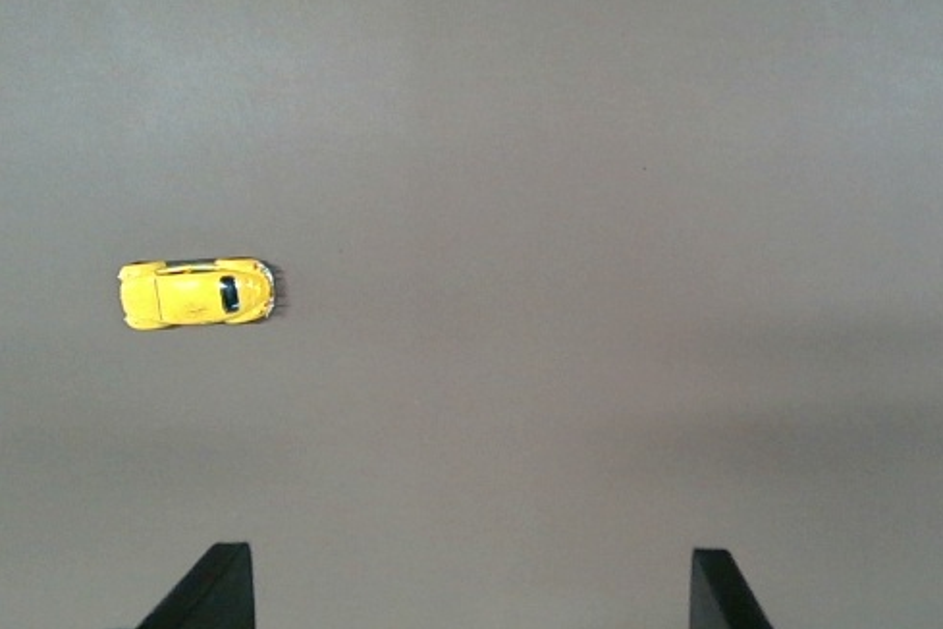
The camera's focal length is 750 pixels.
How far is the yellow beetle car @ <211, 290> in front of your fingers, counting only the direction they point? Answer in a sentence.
The fingertips would draw level with the yellow beetle car @ <211, 290> after a forward move of 351 mm.

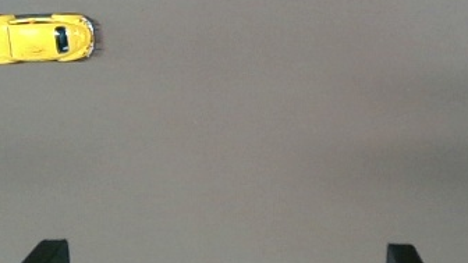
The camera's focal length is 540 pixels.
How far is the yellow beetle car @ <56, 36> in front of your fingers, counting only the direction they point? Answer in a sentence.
The fingertips would draw level with the yellow beetle car @ <56, 36> after a forward move of 350 mm.

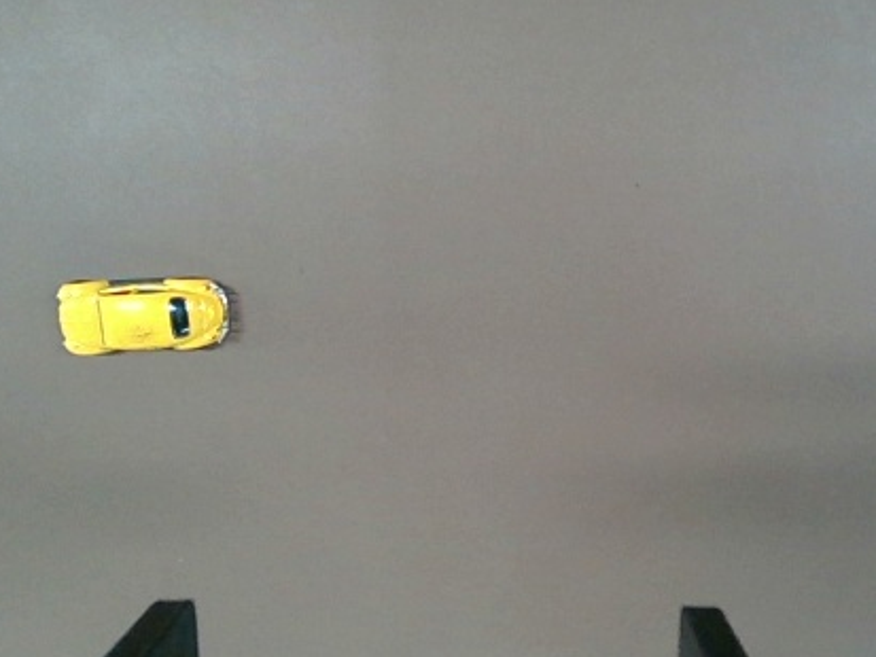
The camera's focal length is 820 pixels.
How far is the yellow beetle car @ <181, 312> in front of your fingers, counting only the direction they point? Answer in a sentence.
The fingertips would draw level with the yellow beetle car @ <181, 312> after a forward move of 353 mm.

